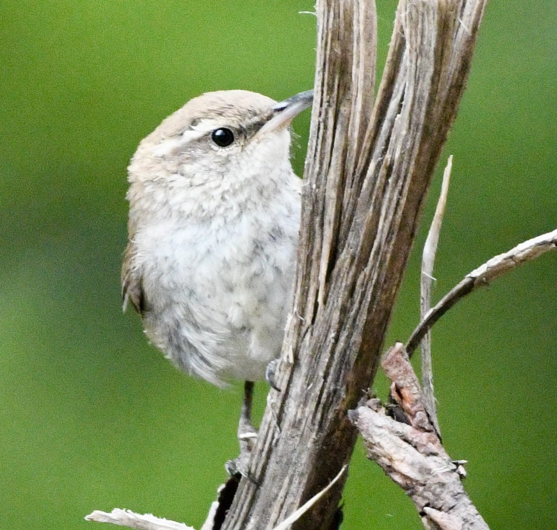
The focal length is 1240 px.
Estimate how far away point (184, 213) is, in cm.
25.5
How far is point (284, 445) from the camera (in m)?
0.202
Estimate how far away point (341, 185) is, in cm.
18.6
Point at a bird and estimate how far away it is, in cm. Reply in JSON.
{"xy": [216, 237], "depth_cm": 24.8}
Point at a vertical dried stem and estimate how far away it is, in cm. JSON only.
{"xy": [426, 295], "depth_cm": 20.5}
